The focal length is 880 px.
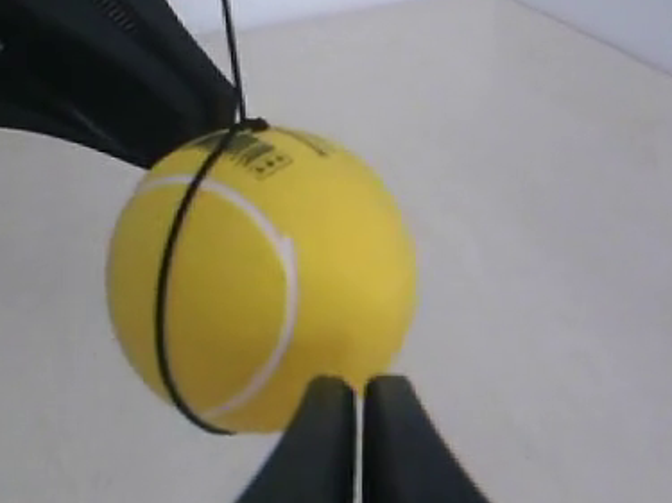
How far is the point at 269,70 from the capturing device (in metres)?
0.788

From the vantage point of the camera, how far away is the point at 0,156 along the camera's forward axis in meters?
0.649

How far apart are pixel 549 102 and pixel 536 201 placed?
173mm

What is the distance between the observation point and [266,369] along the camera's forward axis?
0.403ft

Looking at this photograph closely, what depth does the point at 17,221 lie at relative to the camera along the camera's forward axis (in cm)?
55.6

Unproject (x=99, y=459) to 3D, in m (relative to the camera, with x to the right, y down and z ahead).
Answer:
(-0.093, 0.082, 0.361)

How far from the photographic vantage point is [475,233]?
498 mm

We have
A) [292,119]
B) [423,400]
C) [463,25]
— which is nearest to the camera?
[423,400]

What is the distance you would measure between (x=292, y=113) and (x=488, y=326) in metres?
0.323

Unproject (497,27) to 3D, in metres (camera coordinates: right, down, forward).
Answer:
(0.160, -0.222, 0.862)

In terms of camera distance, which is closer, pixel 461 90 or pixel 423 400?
pixel 423 400

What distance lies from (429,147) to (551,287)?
0.195 meters

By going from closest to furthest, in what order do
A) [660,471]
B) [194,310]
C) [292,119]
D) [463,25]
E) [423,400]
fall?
[194,310] → [660,471] → [423,400] → [292,119] → [463,25]

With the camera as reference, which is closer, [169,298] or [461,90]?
[169,298]

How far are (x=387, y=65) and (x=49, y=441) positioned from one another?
49.8 cm

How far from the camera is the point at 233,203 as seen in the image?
122mm

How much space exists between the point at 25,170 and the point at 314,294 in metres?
0.548

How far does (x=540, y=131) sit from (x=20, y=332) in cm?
37.1

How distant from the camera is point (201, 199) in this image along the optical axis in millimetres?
124

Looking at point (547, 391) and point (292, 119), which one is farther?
point (292, 119)

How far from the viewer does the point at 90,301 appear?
46.6cm

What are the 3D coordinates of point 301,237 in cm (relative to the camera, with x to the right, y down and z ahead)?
(-0.5, -0.2, 12.1)

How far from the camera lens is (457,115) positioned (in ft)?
2.170
